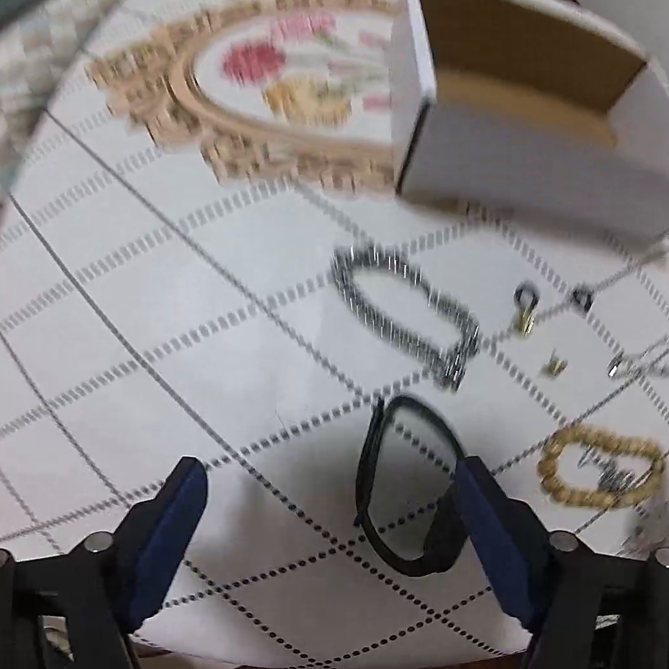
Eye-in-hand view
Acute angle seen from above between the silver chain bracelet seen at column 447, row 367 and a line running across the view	39°
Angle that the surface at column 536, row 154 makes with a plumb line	2°
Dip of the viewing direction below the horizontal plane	78°
